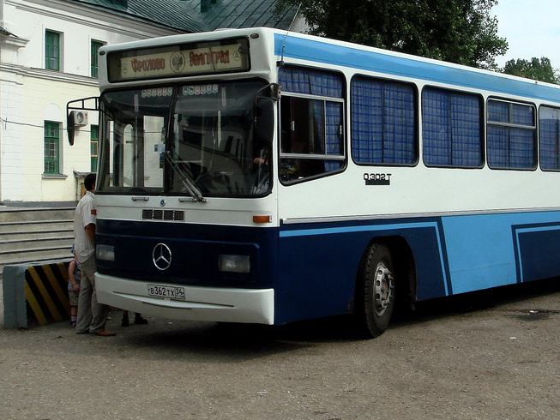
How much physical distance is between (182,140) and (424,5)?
2372 cm

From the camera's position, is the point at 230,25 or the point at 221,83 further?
the point at 230,25

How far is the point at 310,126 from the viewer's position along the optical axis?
848 centimetres

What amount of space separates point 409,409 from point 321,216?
8.36 ft

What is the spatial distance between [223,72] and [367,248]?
8.16 feet

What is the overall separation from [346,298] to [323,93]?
211 cm

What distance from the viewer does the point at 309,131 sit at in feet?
27.7

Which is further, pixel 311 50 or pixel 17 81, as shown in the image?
pixel 17 81

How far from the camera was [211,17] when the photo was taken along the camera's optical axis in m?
49.0

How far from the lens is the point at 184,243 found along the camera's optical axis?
8.32 m

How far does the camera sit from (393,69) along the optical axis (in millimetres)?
9629

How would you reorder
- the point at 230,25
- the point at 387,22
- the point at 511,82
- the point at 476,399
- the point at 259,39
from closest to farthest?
1. the point at 476,399
2. the point at 259,39
3. the point at 511,82
4. the point at 387,22
5. the point at 230,25

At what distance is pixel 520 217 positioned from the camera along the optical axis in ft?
38.9

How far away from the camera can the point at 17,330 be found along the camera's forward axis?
33.4ft

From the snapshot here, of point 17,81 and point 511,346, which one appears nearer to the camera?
point 511,346

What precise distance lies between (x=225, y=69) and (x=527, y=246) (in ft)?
19.3

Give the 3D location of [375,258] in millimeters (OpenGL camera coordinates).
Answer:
(1018, -518, -9209)

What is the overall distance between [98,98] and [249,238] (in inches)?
105

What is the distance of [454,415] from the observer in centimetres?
629

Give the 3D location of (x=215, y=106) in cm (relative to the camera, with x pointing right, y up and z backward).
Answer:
(-61, 99, -825)

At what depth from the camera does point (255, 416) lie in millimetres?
6319

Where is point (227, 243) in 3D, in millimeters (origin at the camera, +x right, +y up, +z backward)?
(-481, -312, -8057)

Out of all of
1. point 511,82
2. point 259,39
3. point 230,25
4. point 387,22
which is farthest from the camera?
point 230,25
